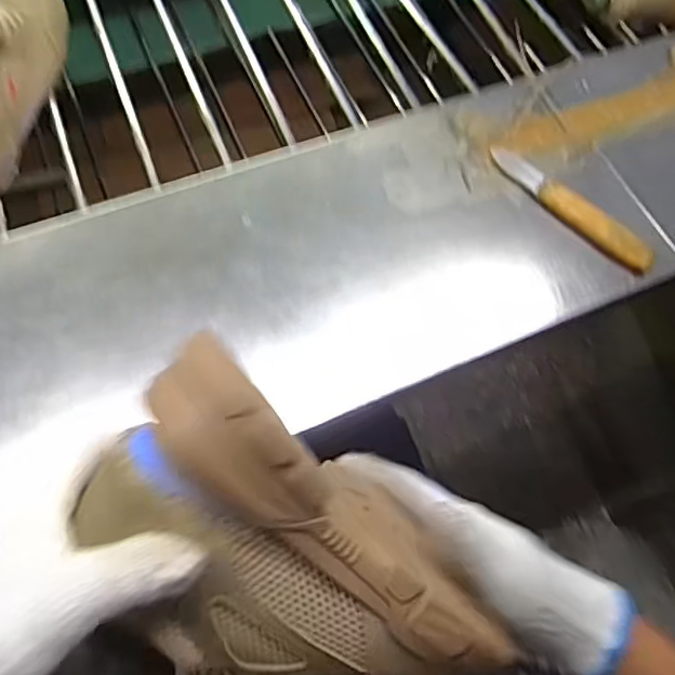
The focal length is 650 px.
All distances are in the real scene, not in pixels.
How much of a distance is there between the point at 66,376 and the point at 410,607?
285mm

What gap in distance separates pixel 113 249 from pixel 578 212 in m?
0.40

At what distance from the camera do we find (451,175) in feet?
1.94

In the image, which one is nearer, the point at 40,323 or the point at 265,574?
the point at 265,574

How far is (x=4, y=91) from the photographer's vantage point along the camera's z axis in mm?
522

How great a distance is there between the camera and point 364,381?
514 mm

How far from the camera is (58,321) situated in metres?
0.50

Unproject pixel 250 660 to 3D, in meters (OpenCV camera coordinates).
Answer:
(-0.048, 0.157, 0.364)

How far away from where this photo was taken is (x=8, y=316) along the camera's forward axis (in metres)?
0.49

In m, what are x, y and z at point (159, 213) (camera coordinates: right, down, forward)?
(-0.154, -0.110, 0.534)

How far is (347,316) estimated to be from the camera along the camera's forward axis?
1.749 ft

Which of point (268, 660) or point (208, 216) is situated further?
point (208, 216)

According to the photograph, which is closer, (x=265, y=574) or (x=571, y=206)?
(x=265, y=574)

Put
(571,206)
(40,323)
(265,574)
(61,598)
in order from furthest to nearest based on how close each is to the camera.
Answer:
1. (571,206)
2. (40,323)
3. (265,574)
4. (61,598)

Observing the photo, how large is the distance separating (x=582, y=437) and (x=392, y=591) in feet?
3.40

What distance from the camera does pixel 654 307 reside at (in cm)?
178.6

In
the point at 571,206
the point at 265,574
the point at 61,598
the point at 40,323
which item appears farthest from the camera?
the point at 571,206

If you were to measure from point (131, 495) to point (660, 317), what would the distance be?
1736 millimetres

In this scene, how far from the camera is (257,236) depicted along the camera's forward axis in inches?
21.36

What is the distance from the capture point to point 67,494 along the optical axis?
0.33 meters

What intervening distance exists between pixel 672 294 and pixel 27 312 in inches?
64.09

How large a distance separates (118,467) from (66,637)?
7.2cm

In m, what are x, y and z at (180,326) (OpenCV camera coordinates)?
(-0.126, -0.015, 0.506)
